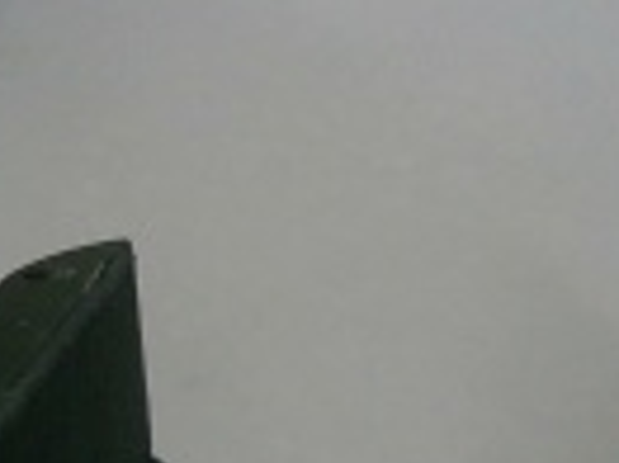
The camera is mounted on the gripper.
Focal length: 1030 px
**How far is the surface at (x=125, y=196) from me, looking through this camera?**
25.8 cm

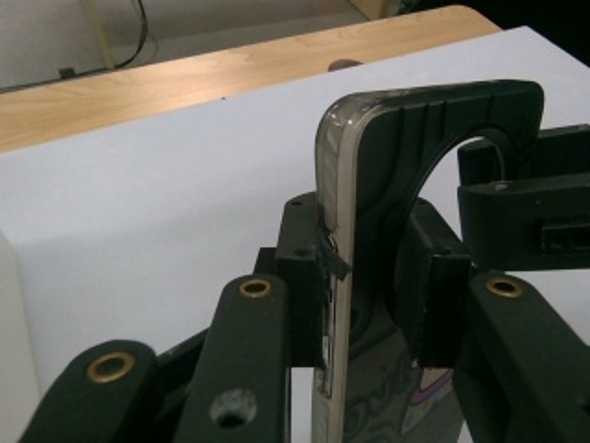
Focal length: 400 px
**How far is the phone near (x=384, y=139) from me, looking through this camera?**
7.5 cm

